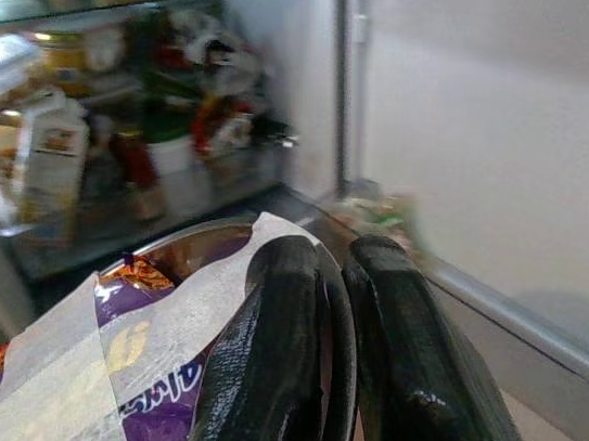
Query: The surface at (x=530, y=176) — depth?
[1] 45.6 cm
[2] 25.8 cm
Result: [1] 45.6 cm
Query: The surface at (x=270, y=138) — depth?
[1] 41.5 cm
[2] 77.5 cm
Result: [2] 77.5 cm
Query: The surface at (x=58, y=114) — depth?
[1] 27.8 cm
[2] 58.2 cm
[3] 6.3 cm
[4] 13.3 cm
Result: [2] 58.2 cm
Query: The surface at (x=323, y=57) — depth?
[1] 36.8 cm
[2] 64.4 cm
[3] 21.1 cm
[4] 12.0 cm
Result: [2] 64.4 cm
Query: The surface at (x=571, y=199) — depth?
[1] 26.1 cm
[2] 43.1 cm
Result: [2] 43.1 cm
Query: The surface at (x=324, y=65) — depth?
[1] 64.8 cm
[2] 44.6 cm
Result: [1] 64.8 cm
